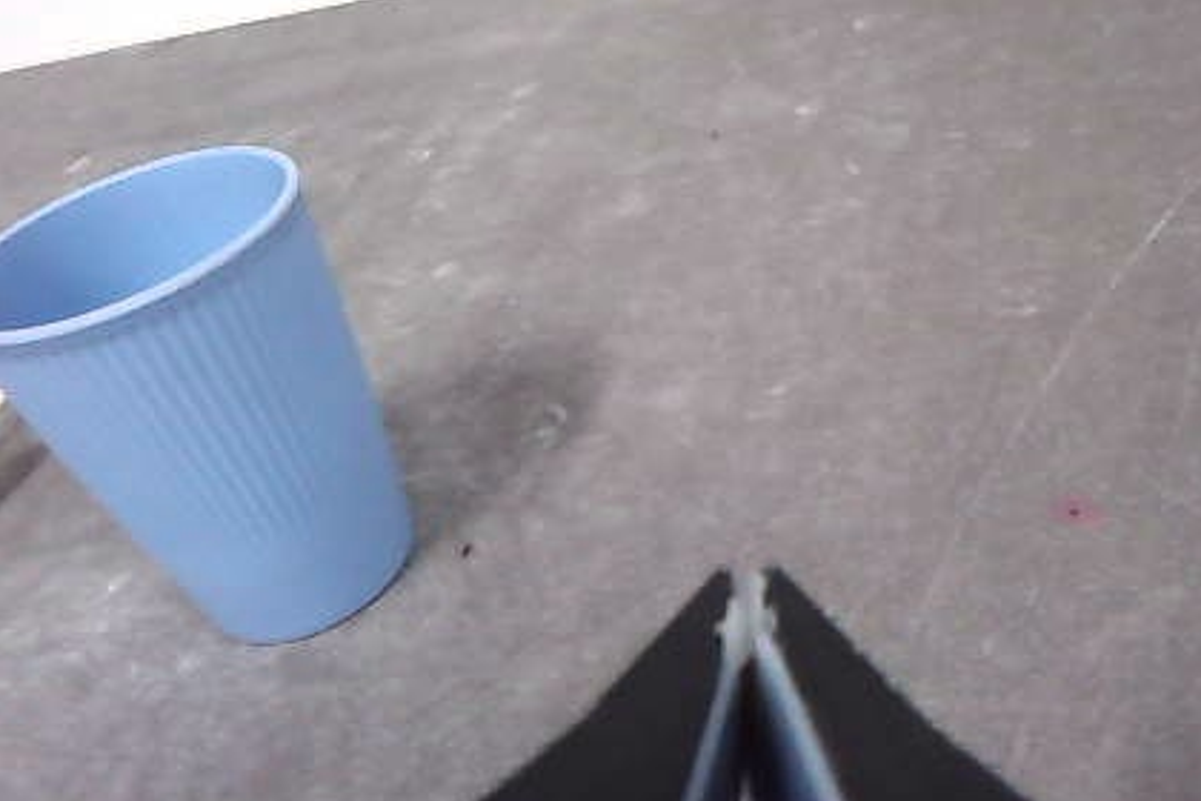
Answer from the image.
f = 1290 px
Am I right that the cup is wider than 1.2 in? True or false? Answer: True
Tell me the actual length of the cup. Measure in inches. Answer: 4.6 in
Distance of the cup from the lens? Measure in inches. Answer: 9.9 in
